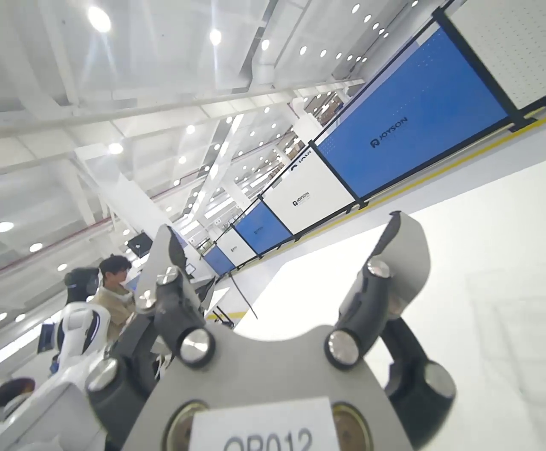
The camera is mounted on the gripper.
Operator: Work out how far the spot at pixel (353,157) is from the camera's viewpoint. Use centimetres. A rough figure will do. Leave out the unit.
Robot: 236
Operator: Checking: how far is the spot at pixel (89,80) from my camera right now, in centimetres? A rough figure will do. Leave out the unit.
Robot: 319
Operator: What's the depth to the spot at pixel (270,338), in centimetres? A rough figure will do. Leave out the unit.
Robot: 45
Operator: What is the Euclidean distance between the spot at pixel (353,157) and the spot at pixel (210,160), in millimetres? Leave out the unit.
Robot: 5147
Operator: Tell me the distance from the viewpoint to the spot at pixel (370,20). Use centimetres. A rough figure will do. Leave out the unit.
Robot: 571
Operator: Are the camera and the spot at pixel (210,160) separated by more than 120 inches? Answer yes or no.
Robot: Yes.
